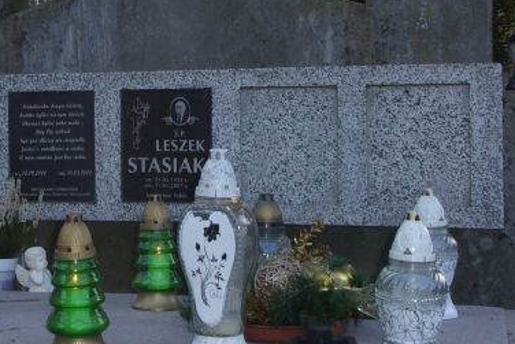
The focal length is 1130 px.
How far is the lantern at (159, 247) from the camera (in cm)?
261.3
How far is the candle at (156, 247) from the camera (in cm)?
261.3
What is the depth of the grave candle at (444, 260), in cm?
261.7
